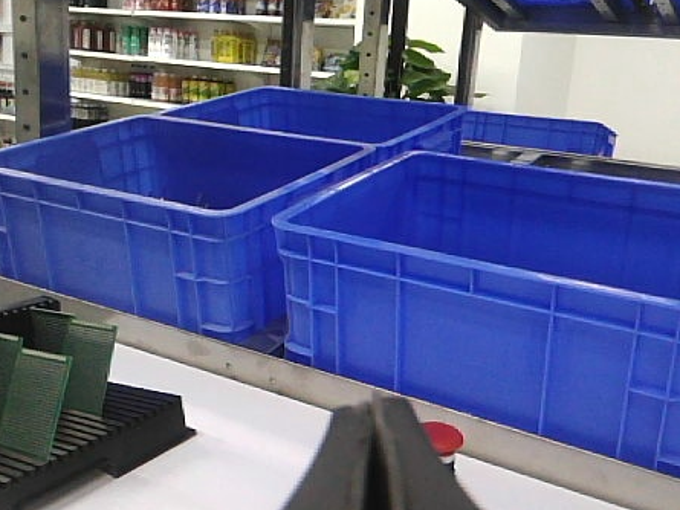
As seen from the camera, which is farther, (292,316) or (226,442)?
(292,316)

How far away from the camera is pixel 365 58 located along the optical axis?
6.175ft

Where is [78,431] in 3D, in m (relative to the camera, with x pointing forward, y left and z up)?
(0.605, 0.207, -0.140)

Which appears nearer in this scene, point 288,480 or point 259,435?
point 288,480

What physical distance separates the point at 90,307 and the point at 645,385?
612mm

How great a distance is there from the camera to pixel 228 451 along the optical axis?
25.85 inches

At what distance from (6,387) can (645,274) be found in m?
0.66

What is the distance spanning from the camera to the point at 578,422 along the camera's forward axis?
2.042 ft

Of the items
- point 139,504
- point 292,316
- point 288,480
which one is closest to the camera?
point 139,504

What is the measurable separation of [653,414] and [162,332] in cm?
50.9

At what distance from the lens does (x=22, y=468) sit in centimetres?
54.8

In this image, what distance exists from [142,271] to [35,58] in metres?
0.40

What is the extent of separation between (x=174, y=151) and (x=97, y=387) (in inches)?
23.56

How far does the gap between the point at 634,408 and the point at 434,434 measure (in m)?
0.17

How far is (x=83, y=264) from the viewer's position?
2.915ft

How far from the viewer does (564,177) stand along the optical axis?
87.0 centimetres

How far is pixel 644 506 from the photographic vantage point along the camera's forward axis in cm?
60.0

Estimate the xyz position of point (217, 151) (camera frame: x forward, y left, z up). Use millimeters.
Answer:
(1127, 182, 154)

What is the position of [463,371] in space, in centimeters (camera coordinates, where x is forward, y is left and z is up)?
(66.5, -11.0, -10.4)

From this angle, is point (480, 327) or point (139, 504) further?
point (480, 327)

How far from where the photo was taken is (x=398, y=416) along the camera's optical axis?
0.11 m

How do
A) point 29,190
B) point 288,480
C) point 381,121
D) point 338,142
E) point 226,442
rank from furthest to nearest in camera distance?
point 381,121, point 338,142, point 29,190, point 226,442, point 288,480

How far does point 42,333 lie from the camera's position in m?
0.69
